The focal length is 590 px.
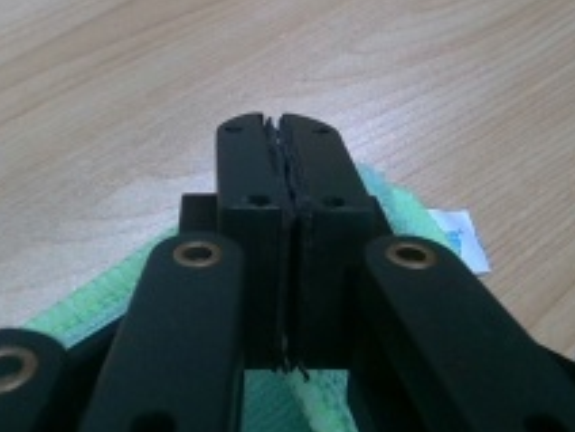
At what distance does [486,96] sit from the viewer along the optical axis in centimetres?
20.9

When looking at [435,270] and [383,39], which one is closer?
[435,270]

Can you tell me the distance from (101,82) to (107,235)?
0.051 meters

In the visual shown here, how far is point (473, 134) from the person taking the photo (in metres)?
0.202

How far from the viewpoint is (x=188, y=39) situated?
192 mm

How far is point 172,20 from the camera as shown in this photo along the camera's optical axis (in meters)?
0.193

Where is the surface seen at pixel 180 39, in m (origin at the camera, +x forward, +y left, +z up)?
(0.191, 0.036, 0.059)

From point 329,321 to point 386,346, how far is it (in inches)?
0.75

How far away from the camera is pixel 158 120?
0.179m

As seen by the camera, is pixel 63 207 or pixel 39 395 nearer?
pixel 39 395

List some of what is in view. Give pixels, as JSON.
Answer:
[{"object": "small white tag", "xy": [454, 240]}]

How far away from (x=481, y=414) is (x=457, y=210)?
0.461ft

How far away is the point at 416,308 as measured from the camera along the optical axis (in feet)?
0.228

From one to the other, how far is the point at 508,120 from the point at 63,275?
15.3cm

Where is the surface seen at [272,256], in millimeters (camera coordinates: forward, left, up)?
(89, 2, -6)

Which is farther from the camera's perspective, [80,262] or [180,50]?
[180,50]

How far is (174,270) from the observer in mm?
74

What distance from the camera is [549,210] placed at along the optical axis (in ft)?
0.646
